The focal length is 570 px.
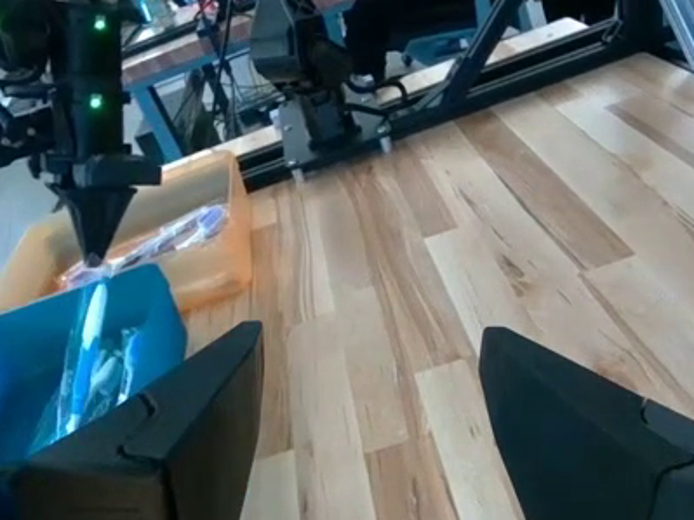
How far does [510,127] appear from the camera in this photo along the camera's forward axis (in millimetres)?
613

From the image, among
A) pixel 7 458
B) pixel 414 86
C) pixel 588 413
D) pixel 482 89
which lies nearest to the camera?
pixel 588 413

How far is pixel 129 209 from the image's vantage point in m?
0.66

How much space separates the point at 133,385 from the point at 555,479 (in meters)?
0.34

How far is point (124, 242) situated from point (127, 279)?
0.19 metres

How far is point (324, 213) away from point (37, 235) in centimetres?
33.9

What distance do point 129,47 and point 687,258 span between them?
1.69 m

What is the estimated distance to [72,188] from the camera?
437 mm

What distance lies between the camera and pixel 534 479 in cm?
8.6

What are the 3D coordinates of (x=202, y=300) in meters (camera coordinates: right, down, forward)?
(-0.135, 0.037, 0.522)

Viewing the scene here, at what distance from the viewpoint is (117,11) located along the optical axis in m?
0.42

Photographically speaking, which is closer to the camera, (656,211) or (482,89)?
(656,211)

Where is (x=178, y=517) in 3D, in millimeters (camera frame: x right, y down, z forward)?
(-19, 28, 61)

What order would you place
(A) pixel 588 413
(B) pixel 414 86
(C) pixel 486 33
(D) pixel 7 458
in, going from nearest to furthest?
(A) pixel 588 413 < (D) pixel 7 458 < (C) pixel 486 33 < (B) pixel 414 86

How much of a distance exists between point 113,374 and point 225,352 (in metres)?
0.41

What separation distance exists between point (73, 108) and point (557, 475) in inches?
16.76

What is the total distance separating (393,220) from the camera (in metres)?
0.54

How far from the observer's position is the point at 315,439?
36.7 cm

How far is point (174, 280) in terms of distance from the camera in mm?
510

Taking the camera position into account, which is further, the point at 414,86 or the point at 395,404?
the point at 414,86

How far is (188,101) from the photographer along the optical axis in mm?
2088

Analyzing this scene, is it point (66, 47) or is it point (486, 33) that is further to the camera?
point (486, 33)

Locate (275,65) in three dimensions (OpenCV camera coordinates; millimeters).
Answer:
(-76, -206, 595)
